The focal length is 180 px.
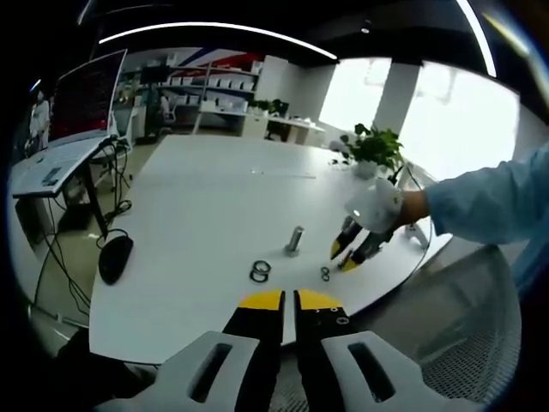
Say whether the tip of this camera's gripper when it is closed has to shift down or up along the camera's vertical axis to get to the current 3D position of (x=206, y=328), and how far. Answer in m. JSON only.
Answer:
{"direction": "down", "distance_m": 0.133}

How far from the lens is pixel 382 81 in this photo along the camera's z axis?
8.834ft

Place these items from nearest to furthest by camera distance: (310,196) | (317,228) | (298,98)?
(317,228) < (310,196) < (298,98)

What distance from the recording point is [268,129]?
12.876 feet

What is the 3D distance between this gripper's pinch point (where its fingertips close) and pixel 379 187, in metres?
0.18

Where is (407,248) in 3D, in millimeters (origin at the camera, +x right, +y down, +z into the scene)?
(440, 140, 532)

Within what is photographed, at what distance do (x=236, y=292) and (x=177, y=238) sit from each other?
0.18m

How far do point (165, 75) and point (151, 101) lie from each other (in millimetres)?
734

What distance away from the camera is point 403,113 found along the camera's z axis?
2308 mm

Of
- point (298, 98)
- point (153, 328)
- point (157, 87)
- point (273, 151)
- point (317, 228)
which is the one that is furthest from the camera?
point (298, 98)

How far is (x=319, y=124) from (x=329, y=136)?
0.69 m

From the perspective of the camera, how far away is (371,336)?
2.09 inches

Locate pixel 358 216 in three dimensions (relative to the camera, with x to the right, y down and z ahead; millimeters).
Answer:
(103, 10, 240)

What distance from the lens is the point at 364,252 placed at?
11.82 inches

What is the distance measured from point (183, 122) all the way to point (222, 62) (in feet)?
7.18

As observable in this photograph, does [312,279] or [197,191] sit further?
[197,191]

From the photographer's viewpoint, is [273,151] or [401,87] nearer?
[273,151]

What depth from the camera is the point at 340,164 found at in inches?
46.90

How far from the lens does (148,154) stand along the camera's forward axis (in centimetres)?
253.6

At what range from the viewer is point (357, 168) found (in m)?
1.10

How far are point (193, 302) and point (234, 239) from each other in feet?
0.58

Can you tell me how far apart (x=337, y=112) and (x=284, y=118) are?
151.4cm

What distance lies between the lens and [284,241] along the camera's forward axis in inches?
16.95

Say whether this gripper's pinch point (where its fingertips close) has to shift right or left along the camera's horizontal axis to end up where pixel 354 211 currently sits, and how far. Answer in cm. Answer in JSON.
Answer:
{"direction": "right", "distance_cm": 10.1}

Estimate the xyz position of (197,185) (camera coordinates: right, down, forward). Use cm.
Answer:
(-28.4, -7.7, 54.3)

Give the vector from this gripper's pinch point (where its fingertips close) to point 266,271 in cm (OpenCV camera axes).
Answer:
(-3.4, 7.3, 22.0)
